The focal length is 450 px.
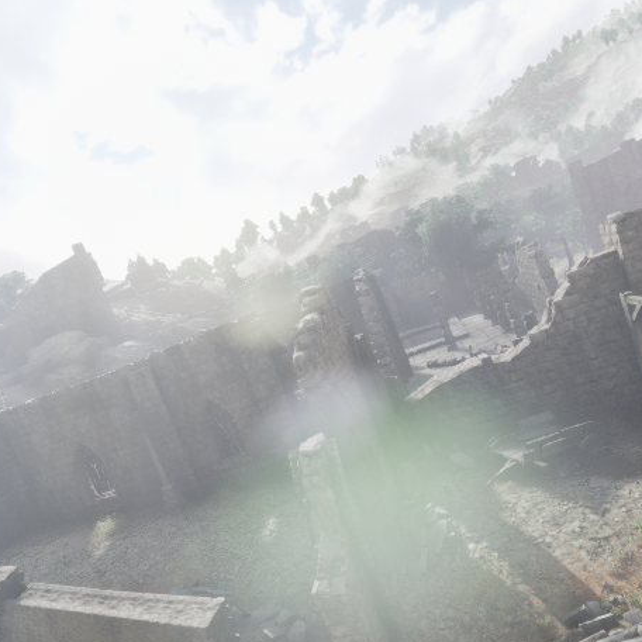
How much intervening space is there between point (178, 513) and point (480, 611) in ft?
44.1

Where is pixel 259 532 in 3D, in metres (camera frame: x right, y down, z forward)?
(-2.20, 7.56, 15.32)

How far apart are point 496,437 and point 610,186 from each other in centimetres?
4873

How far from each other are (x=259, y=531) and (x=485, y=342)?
19317 millimetres

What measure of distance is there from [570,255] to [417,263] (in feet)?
82.5

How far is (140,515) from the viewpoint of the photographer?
64.3 feet

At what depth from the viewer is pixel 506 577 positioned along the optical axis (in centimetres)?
1011

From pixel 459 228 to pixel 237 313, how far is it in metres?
33.5

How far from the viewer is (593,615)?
8.97 m

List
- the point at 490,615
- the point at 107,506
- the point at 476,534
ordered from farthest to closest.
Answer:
the point at 107,506 > the point at 476,534 > the point at 490,615

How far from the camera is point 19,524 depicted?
71.7 feet

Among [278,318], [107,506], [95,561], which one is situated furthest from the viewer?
[278,318]

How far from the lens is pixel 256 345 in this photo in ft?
60.5

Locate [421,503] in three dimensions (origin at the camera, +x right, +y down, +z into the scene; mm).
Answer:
(3259, 6026, 14539)

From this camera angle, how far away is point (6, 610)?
1092cm

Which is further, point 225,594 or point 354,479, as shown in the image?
point 225,594

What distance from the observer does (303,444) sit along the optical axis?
887cm

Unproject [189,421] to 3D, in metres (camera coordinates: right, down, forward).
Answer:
(-6.05, 4.65, 19.89)

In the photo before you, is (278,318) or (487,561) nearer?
(487,561)

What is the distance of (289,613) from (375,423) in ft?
19.0

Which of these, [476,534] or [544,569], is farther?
[476,534]

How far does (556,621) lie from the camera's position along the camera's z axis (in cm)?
919

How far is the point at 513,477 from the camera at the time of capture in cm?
1470
